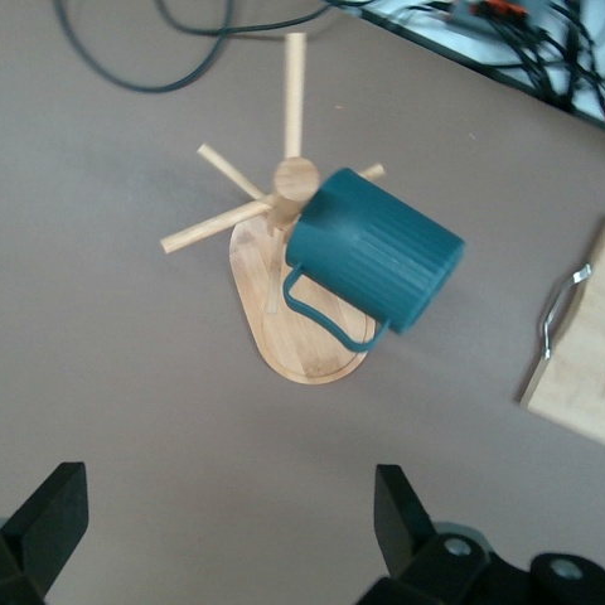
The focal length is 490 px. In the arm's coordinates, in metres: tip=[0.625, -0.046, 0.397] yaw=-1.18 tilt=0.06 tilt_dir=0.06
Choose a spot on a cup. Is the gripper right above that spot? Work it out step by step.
Cup: pixel (378, 252)
Going straight down, the gripper lands at: (246, 350)
Offset right in the image ≈ 0.088 m
Offset up in the image ≈ 0.091 m
Image right, in the arm's axes = (cos(yaw), sin(yaw)) = (cos(-1.18), sin(-1.18)) = (0.381, -0.925)
Image up, in the arm's axes = (-sin(yaw), cos(yaw)) = (0.925, 0.381)
Move = offset right × image right + offset up × image up = 0.088 × (0.381, -0.925) + 0.091 × (0.925, 0.381) = (0.118, -0.047) m
Target = tip + move = (0.625, -0.046) + (0.118, -0.047) = (0.743, -0.093) m
Length of the move = √(0.118² + (-0.047)²) = 0.127 m
Lined up (within 0.02 m)? 0.127 ≥ 0.02, so no
